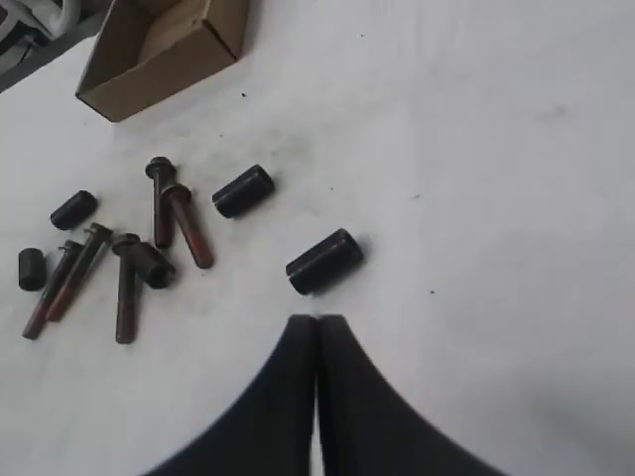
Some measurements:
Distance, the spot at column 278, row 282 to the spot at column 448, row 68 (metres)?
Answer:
Roughly 0.145 m in a straight line.
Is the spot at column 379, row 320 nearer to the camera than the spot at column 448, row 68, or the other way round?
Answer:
The spot at column 379, row 320.
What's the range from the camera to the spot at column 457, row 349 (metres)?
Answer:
I'd say 0.186 m.
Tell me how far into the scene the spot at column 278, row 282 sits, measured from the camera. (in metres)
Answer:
Close to 0.247 m.
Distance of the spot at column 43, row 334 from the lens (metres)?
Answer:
The camera is 0.327 m from the spot at column 43, row 334.
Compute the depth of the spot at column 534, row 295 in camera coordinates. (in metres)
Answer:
Maybe 0.181 m.
